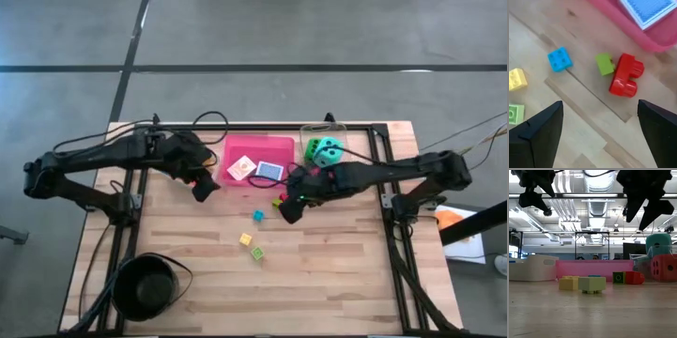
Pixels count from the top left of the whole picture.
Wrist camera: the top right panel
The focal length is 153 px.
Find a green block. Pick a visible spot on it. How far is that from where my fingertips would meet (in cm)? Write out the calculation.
Where the fingertips would meet: at (604, 108), depth ≈ 10.9 cm
Green block: at (512, 114), depth ≈ 26.4 cm
Forward = object depth - fingertip depth = 26.4 - 10.9 = 15.5 cm
Right of the fingertips ≈ -14.5 cm
Down from the fingertips ≈ 3.7 cm
Distance = √(forward² + right² + down²) = √(15.5² + (-14.5)² + 3.7²) = 21.5 cm
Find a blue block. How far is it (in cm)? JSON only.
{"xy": [559, 59], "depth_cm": 25.4}
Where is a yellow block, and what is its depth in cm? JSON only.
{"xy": [514, 80], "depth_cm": 26.6}
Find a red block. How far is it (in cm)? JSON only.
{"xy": [626, 74], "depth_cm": 22.2}
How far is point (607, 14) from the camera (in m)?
0.244
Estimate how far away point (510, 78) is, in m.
0.270
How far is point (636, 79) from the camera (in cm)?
25.0
